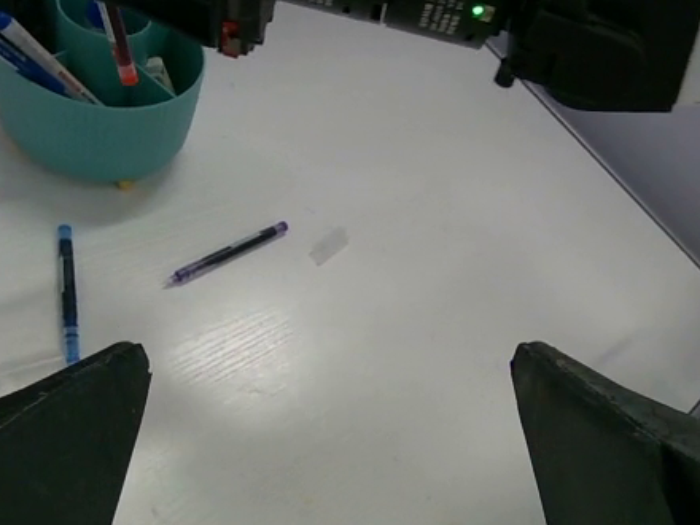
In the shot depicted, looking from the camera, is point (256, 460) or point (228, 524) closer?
point (228, 524)

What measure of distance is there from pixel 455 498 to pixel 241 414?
169mm

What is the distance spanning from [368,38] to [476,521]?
1.848ft

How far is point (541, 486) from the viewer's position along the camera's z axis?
13.0cm

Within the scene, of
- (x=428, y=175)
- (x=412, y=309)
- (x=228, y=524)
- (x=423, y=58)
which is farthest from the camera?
(x=423, y=58)

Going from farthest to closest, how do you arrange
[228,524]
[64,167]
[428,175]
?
1. [428,175]
2. [64,167]
3. [228,524]

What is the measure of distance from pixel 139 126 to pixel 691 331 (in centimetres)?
59.4

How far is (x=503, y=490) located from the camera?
46.7 cm

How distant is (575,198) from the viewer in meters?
0.73

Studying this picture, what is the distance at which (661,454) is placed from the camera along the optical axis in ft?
0.26

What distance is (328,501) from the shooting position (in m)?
0.41

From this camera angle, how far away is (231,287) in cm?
48.4

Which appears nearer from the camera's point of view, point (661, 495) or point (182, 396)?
point (661, 495)

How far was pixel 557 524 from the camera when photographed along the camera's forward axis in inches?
4.71

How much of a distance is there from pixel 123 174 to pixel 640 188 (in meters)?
0.66

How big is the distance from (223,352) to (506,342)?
10.14 inches

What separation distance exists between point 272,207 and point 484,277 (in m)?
0.21

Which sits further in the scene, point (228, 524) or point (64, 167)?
point (64, 167)

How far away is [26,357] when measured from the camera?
394 mm

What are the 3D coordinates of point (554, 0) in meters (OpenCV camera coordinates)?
(0.082, -0.104, 0.251)

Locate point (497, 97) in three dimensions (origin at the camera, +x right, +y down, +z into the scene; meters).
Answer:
(0.187, -0.209, 0.798)

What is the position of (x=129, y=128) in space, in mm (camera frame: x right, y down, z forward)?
(-153, -93, 436)

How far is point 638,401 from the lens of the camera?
0.333ft
